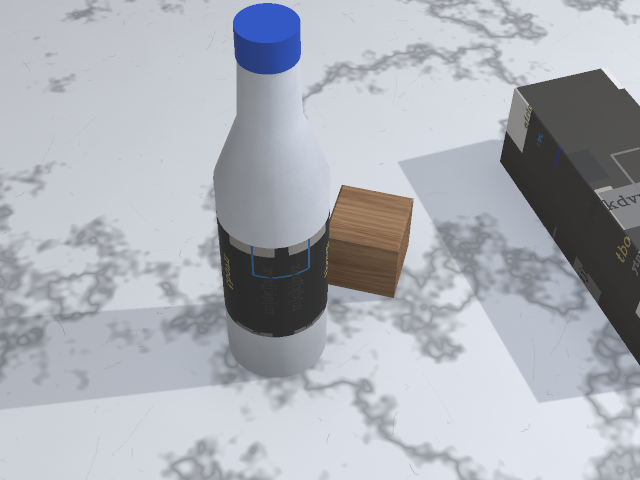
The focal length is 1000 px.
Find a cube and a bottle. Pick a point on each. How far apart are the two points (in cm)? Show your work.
Cube: pixel (368, 240), depth ≈ 60.2 cm
Bottle: pixel (272, 204), depth ≈ 48.5 cm
Gap across the image ≈ 5.5 cm
Depth gap = 60.2 − 48.5 = 11.7 cm
Total distance = √(gap across the image² + depth gap²) = √(5.5² + 11.7²) = 12.9 cm
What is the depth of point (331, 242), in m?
0.607
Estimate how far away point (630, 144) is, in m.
0.629
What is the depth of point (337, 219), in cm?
61.3
